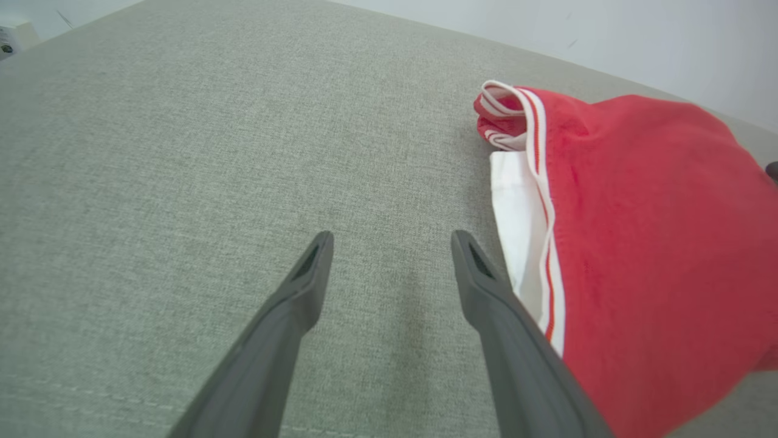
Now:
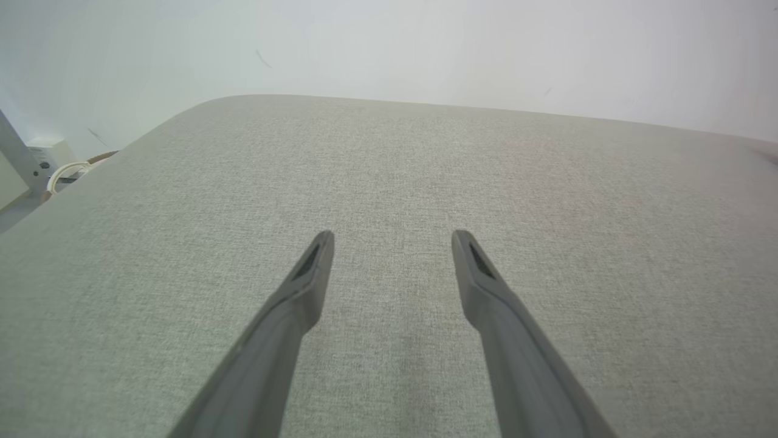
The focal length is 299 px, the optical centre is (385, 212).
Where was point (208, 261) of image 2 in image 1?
[176, 139]
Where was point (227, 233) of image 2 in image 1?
[202, 114]
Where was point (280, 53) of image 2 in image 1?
out of view
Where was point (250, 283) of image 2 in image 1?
[225, 169]
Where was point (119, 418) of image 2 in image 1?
[54, 295]
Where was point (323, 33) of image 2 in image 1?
out of view
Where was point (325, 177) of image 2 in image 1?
[324, 74]
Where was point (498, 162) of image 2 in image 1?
hidden
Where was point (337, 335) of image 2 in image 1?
hidden
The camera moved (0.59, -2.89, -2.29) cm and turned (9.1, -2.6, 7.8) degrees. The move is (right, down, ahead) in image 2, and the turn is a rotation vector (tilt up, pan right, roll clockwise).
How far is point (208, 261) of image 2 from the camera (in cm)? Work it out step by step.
In image 1: (176, 139)
Lens distortion: small
With the camera's turn undone = (176, 139) rotated by (-9.1, 2.6, -7.8) degrees = (195, 216)
Shift in y = 216 − 261 = -45 px
Pixels from centre = 216 − 212 = 4 px
Depth = (focal length × move down − pixels from centre × move ahead) / shift = (299 × (-2.89) − 4 × (-2.29)) / (-45) = (-864.11 − (-9.16)) / (-45) = -854.95 / (-45) = 19.0 cm
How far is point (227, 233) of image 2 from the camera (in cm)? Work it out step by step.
In image 1: (202, 114)
Lens distortion: small
With the camera's turn undone = (202, 114) rotated by (-9.1, 2.6, -7.8) degrees = (218, 189)
Shift in y = 189 − 233 = -44 px
Pixels from centre = 189 − 212 = -23 px
Depth = (focal length × move down − pixels from centre × move ahead) / shift = (299 × (-2.89) − (-23) × (-2.29)) / (-44) = (-864.11 − 52.67) / (-44) = -916.78 / (-44) = 20.8 cm
